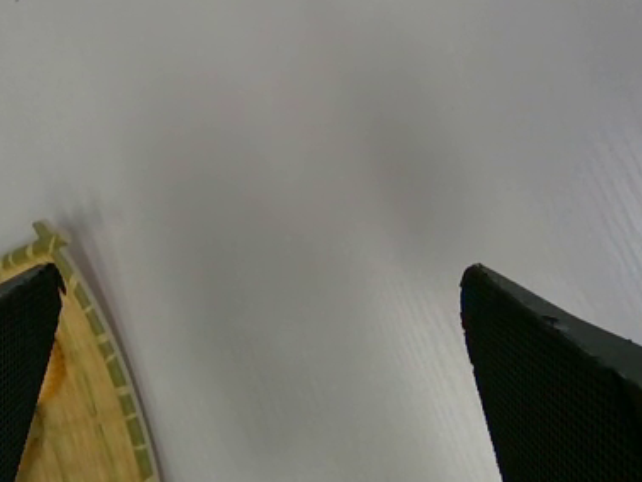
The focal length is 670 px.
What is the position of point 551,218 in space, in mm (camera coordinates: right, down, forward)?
(98, -10, 293)

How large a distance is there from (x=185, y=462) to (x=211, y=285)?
0.095m

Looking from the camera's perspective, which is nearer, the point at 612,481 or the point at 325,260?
the point at 612,481

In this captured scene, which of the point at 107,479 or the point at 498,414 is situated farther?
the point at 107,479

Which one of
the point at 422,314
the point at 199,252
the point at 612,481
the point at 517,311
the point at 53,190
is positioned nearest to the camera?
the point at 612,481

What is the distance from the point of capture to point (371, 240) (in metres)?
0.318

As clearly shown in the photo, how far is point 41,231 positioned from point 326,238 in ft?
0.508

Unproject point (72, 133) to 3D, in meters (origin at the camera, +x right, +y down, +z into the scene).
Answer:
(-0.142, -0.061, 0.368)

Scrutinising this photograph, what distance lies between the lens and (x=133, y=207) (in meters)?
0.358

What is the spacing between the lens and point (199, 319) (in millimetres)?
348

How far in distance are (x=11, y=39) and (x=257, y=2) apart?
0.532 feet

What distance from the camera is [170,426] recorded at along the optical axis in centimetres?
35.7

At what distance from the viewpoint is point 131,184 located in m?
0.357

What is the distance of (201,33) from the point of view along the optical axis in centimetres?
33.9

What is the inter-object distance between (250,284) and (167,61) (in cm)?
12.7

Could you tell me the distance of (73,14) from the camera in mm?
364

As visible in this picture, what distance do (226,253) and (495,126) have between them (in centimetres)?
14.5

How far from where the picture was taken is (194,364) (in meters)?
0.351

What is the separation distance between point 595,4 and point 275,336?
0.688ft

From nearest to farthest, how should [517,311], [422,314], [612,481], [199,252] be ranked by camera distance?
[612,481]
[517,311]
[422,314]
[199,252]

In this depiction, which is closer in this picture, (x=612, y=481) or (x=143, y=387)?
(x=612, y=481)

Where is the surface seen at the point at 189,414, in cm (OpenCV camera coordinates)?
(-6.9, 9.1, 35.3)

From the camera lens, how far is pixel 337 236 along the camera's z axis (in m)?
0.323
